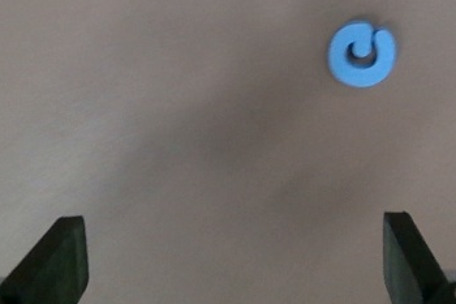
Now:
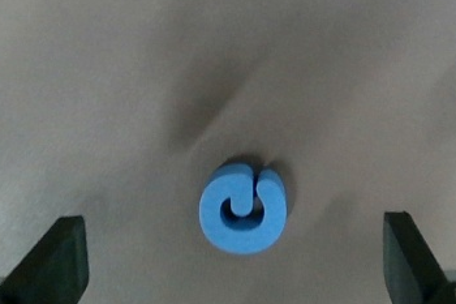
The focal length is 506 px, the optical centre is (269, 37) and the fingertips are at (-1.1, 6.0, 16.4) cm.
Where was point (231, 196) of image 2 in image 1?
[354, 41]
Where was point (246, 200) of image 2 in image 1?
[366, 45]
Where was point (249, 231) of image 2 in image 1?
[365, 69]
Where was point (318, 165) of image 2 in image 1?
[422, 25]
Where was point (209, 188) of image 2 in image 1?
[338, 34]
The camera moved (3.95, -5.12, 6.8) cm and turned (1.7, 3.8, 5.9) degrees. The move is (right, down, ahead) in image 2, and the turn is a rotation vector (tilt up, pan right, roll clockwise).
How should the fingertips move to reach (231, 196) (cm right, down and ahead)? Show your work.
Same point in image 1: (354, 41)
Lens distortion: small
Without the rotation = (354, 41) rotated by (-1.7, -3.8, -5.9) degrees = (321, 49)
Shift in y = 49 − 196 = -147 px
Pixels from centre = 49 − 37 = 12 px
Depth = (focal length × move down − pixels from centre × move ahead) / shift = (506 × (-5.12) − 12 × 6.8) / (-147) = (-2590.72 − 81.6) / (-147) = -2672.32 / (-147) = 18.2 cm
Right of the camera = (x − centre x) × depth / focal length = (231 − 269) × 18.2 / 506 = -1.4 cm
Down from the camera = (y − centre y) × depth / focal length = (196 − 37) × 18.2 / 506 = 5.7 cm
Offset = (right, down, depth) − fingertips = (-1.4, 5.7, 18.2) − (-1.1, 6.0, 16.4) = (-0.3, -0.3, 1.8) cm
Between the fingers? no
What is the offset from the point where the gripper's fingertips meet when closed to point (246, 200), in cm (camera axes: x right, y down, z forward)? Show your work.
Same point in image 1: (366, 45)
Lens distortion: small
Without the rotation = (366, 45) rotated by (-1.7, -3.8, -5.9) degrees = (333, 52)
Shift in y = 52 − 200 = -148 px
Pixels from centre = 52 − 37 = 15 px
Depth = (focal length × move down − pixels from centre × move ahead) / shift = (506 × (-5.12) − 15 × 6.8) / (-148) = (-2590.72 − 102) / (-148) = -2692.72 / (-148) = 18.2 cm
Right of the camera = (x − centre x) × depth / focal length = (246 − 269) × 18.2 / 506 = -0.8 cm
Down from the camera = (y − centre y) × depth / focal length = (200 − 37) × 18.2 / 506 = 5.9 cm
Offset = (right, down, depth) − fingertips = (-0.8, 5.9, 18.2) − (-1.1, 6.0, 16.4) = (0.3, -0.1, 1.8) cm
Between the fingers? no
